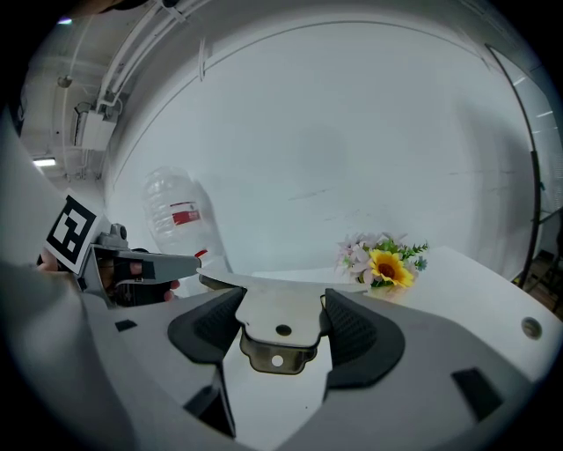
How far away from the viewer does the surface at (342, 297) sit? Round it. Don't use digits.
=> seven centimetres
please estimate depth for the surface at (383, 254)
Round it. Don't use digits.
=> twenty-two centimetres
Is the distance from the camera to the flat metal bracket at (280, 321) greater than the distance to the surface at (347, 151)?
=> no
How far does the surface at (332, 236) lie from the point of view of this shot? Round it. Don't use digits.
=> fifty-five centimetres
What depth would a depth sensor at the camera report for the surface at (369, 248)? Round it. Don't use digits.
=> twenty-seven centimetres
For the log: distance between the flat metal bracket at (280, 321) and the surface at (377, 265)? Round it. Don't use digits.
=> twenty-two centimetres
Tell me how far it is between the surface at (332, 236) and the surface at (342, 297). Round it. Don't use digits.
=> fifty centimetres
